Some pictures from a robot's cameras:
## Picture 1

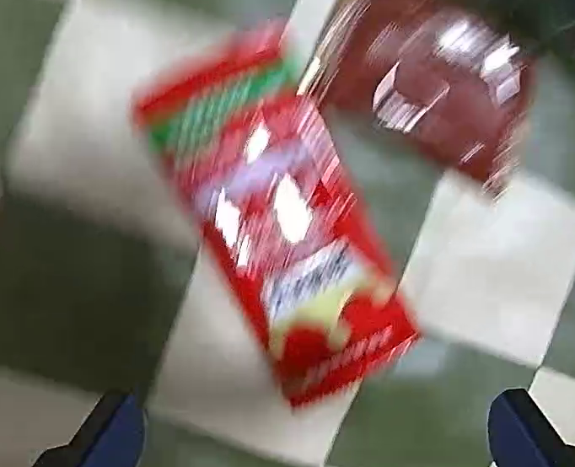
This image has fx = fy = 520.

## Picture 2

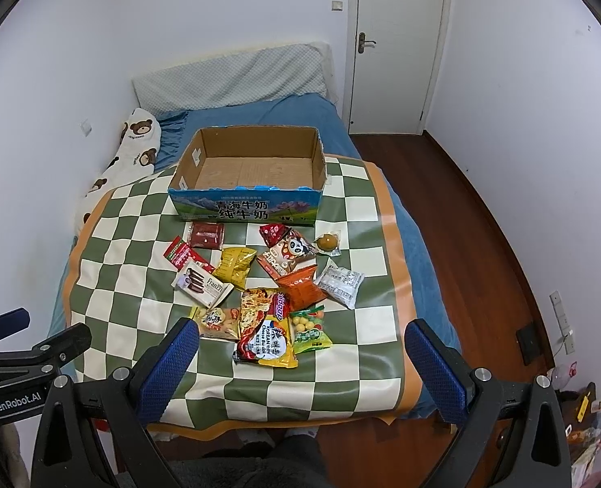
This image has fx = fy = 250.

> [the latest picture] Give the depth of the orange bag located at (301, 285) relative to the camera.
498mm
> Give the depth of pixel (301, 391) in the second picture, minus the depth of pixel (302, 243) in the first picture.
232mm
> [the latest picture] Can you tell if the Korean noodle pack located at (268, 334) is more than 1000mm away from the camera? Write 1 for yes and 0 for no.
0
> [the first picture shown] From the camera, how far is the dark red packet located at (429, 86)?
181mm
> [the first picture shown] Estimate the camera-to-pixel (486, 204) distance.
187mm
